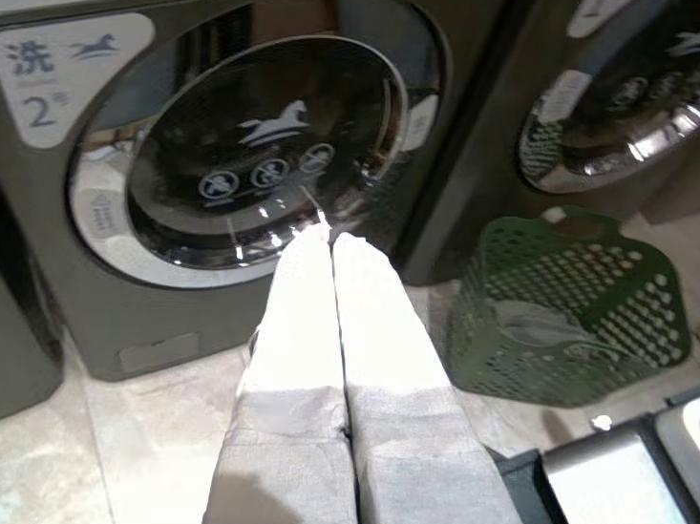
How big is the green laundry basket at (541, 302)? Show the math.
True size ≈ 42.2 cm
Opposite edges: (461, 288), (688, 329)
Size in pixels = √((688 - 461)² + (329 - 288)²) = 231 px
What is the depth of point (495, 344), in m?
1.233
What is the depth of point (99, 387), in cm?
125.3
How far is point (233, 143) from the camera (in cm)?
80.7
